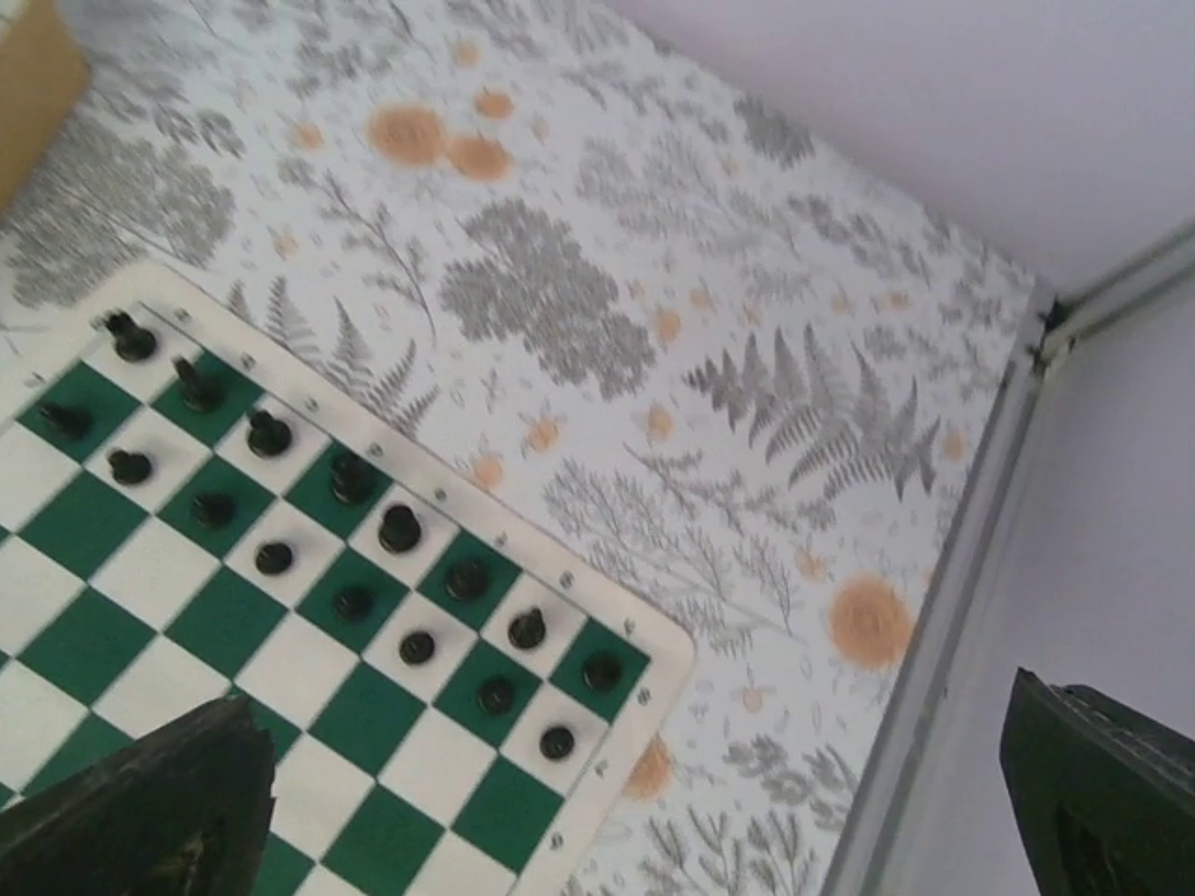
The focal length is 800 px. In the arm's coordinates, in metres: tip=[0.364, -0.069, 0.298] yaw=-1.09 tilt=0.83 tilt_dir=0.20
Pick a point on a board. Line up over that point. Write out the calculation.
Board: pixel (66, 605)
Going straight down, the gripper lands at: (473, 743)
Gap right in the image ≈ -0.172 m
Gap up in the image ≈ 0.053 m
Image right, in the arm's axes = (cos(yaw), sin(yaw)) = (cos(-1.09), sin(-1.09)) = (0.462, -0.887)
Image up, in the arm's axes = (-sin(yaw), cos(yaw)) = (0.887, 0.462)
Move = gap right × image right + gap up × image up = -0.172 × (0.462, -0.887) + 0.053 × (0.887, 0.462) = (-0.032, 0.177) m
Target = tip + move = (0.364, -0.069) + (-0.032, 0.177) = (0.332, 0.108) m
Length of the move = √((-0.032)² + 0.177²) = 0.180 m
Lined up to begin with (within 0.02 m)? 0.180 ≥ 0.02, so no
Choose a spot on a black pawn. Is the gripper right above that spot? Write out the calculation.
Black pawn: pixel (131, 336)
Going straight down, the gripper lands at: (473, 743)
Gap right in the image ≈ -0.169 m
Gap up in the image ≈ 0.174 m
Image right, in the arm's axes = (cos(yaw), sin(yaw)) = (cos(-1.09), sin(-1.09)) = (0.462, -0.887)
Image up, in the arm's axes = (-sin(yaw), cos(yaw)) = (0.887, 0.462)
Move = gap right × image right + gap up × image up = -0.169 × (0.462, -0.887) + 0.174 × (0.887, 0.462) = (0.076, 0.230) m
Target = tip + move = (0.364, -0.069) + (0.076, 0.230) = (0.440, 0.161) m
Length of the move = √(0.076² + 0.230²) = 0.242 m
Lined up (within 0.02 m)? 0.242 ≥ 0.02, so no
